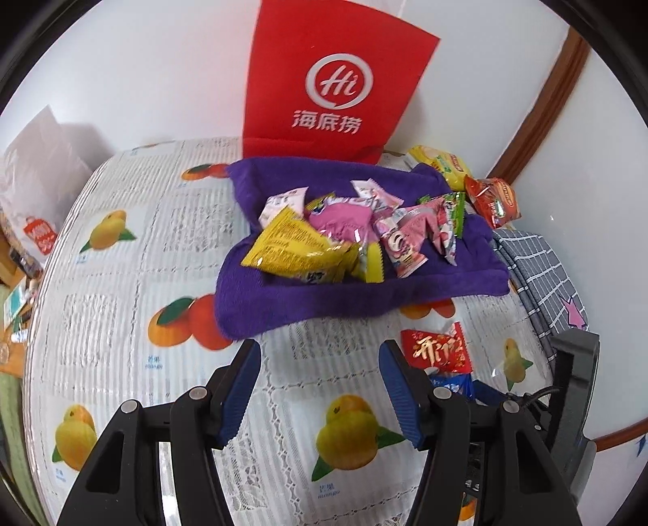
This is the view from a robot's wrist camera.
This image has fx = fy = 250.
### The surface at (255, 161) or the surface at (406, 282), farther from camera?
The surface at (255, 161)

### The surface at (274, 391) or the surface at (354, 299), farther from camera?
The surface at (354, 299)

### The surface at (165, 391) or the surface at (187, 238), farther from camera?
The surface at (187, 238)

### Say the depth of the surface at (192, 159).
32.6 centimeters

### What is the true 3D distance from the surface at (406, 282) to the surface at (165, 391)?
23.3 centimeters

